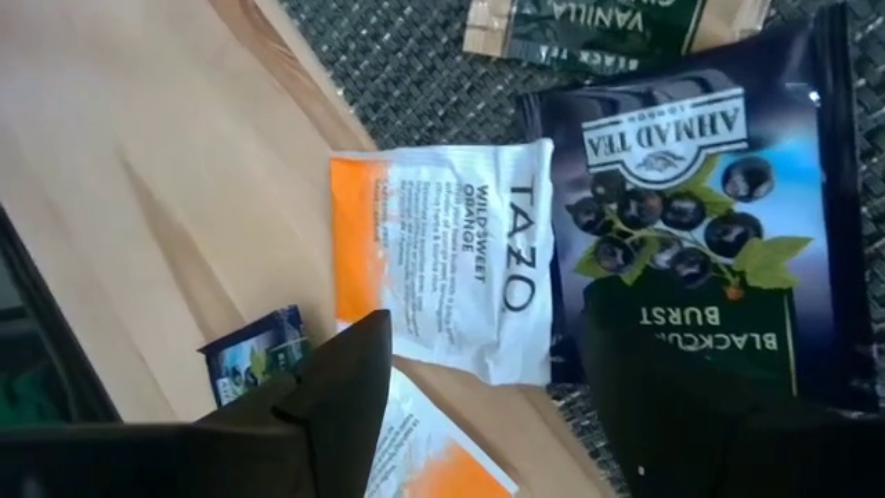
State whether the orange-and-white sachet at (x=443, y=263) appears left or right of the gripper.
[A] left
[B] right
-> [A] left
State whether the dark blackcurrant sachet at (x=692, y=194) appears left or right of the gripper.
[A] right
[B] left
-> [A] right
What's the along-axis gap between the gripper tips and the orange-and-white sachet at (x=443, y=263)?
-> 2.4 centimetres
